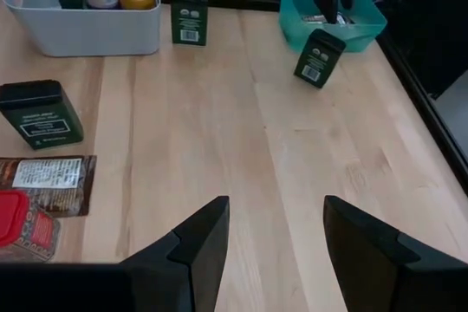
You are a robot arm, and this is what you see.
wrist cam up-down from the gripper's centerline to the dark tin seen at (319, 56):
4.9 centimetres up
the dark tin seen at (319, 56) side-to-side offset from the fingertips:
9.9 centimetres right
